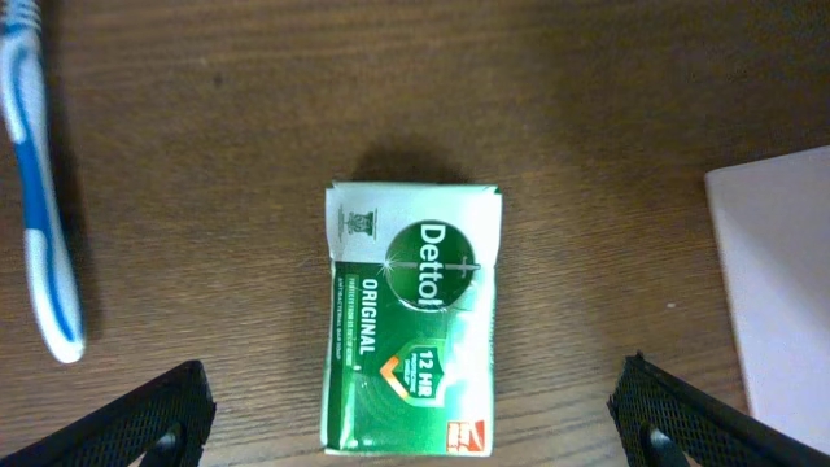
left or right for the toothbrush
Format: JSON
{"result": "left"}

Give the up/down error between the gripper's forward axis and the Dettol soap box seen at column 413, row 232, measured in the wrist camera view. [centimeters] Format: JSON Count up as positive.
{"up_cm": 1.6}

